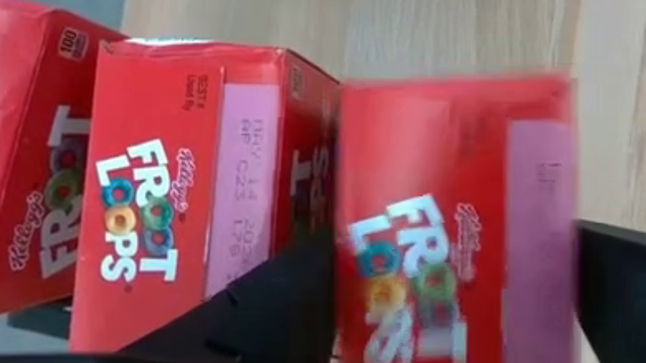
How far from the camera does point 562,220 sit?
0.298 ft

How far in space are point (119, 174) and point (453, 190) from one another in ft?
0.227

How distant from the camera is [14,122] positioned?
0.126 meters

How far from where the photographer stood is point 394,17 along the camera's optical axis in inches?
8.83

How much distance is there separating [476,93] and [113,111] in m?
0.076

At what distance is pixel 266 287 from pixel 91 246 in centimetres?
5.7

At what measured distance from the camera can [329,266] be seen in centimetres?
9.5

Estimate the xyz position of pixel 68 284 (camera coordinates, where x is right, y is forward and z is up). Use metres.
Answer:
(-0.066, 0.154, -0.027)

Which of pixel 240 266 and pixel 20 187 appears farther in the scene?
pixel 20 187

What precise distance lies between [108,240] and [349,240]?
2.05 inches

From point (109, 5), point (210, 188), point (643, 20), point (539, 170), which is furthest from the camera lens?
point (109, 5)

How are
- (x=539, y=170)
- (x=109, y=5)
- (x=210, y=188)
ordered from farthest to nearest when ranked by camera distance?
(x=109, y=5)
(x=210, y=188)
(x=539, y=170)

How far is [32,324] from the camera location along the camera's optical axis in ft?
0.765

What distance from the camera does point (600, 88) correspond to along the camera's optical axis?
1.094ft

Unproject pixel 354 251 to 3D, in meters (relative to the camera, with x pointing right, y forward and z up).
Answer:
(0.006, 0.099, -0.013)

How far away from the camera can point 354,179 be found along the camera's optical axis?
10.0 cm

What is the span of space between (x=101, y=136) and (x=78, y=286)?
0.103 ft

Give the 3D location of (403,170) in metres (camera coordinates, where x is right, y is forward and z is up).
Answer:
(0.015, 0.098, 0.002)

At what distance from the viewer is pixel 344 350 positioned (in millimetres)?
99

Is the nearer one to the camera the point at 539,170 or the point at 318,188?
the point at 539,170

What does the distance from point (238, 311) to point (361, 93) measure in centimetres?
4.8

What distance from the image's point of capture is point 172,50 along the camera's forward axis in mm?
117

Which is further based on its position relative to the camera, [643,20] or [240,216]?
[643,20]
